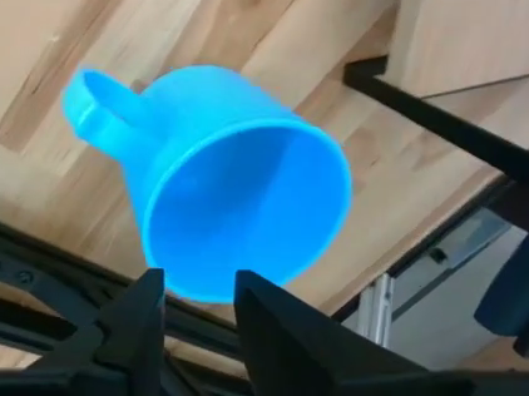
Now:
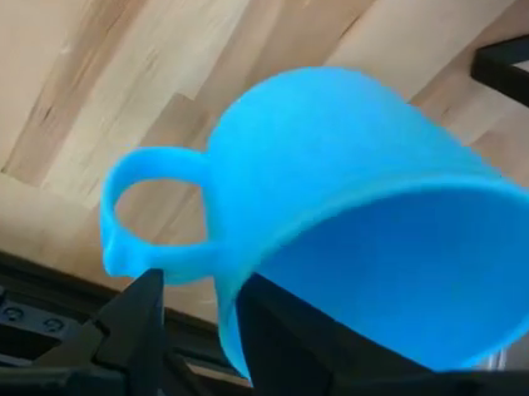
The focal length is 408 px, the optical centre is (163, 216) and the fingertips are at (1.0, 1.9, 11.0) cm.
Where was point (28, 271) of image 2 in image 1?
[3, 231]
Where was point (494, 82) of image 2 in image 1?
[360, 87]
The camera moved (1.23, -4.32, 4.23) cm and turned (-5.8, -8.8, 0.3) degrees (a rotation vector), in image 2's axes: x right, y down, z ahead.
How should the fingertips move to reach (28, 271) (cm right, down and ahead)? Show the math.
Same point in image 1: (3, 231)
Lens distortion: small
Without the rotation = (3, 231) rotated by (5.8, 8.8, -0.3) degrees = (72, 190)
Shift in y = 190 - 271 = -81 px
Pixels from centre = 190 - 216 = -26 px
Depth = (focal length · move down - pixels from centre · move ahead) / shift = (408 · (-4.32) - (-26) · 4.23) / (-81) = (-1762.56 - (-109.98)) / (-81) = -1652.58 / (-81) = 20.4 cm
Right of the camera = (x - centre x) · depth / focal length = (28 - 163) · 20.4 / 408 = -6.8 cm
Down from the camera = (y - centre y) · depth / focal length = (271 - 216) · 20.4 / 408 = 2.8 cm
Offset = (right, down, depth) - fingertips = (-6.8, 2.8, 20.4) - (1.0, 1.9, 11.0) = (-7.8, 0.9, 9.4) cm
If I closed now, would that point be between the fingertips? no
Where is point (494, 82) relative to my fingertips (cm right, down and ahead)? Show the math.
Same point in image 1: (360, 87)
Lens distortion: small
Without the rotation = (360, 87) rotated by (5.8, 8.8, -0.3) degrees = (454, 23)
Shift in y = 23 - 82 = -59 px
Pixels from centre = 23 - 216 = -193 px
Depth = (focal length · move down - pixels from centre · move ahead) / shift = (408 · (-4.32) - (-193) · 4.23) / (-59) = (-1762.56 - (-816.39)) / (-59) = -946.17 / (-59) = 16.0 cm
Right of the camera ≈ 13.2 cm
Down from the camera ≈ -5.4 cm
Offset = (right, down, depth) - fingertips = (13.2, -5.4, 16.0) - (1.0, 1.9, 11.0) = (12.2, -7.3, 5.0) cm
If I closed now, would that point be between the fingertips? no
